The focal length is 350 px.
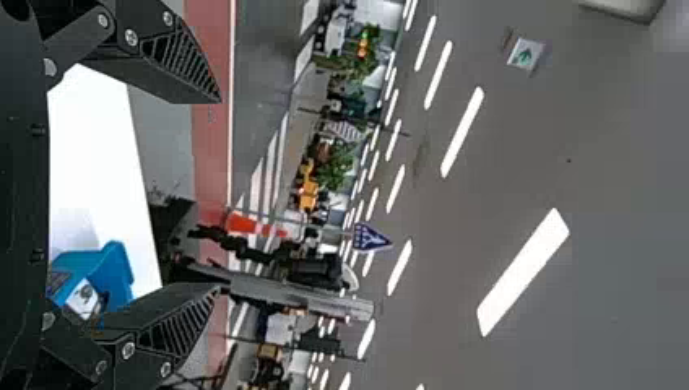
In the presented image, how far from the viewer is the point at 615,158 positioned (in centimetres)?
203.2

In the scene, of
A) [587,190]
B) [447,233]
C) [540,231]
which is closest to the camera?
[587,190]

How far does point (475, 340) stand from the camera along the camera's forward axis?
325.8cm

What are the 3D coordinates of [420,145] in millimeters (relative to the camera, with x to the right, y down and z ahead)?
(1453, -934, 6805)

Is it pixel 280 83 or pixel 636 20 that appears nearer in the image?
pixel 636 20

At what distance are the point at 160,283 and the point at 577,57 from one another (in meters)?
3.019

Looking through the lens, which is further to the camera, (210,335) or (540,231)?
(210,335)

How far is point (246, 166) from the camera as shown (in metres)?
4.665

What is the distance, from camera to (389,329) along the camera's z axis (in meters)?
6.208

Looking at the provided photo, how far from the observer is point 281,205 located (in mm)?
8776

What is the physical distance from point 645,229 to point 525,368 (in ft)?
4.299

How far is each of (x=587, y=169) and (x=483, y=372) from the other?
1.912m

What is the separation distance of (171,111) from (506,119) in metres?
3.033

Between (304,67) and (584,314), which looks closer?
(584,314)

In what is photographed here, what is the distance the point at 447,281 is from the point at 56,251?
4.089 meters

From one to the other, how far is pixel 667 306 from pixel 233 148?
3698mm

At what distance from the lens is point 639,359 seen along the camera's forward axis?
5.512 feet

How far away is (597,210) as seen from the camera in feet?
6.870

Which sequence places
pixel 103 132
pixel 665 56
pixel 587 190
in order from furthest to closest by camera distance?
pixel 587 190
pixel 665 56
pixel 103 132

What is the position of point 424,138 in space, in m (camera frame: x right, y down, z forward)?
(1.495, -1.024, 6.573)

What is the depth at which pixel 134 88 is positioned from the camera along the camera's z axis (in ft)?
6.112

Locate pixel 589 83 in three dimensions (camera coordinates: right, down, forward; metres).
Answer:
(1.665, -0.751, 2.375)

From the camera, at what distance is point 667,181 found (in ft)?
5.553
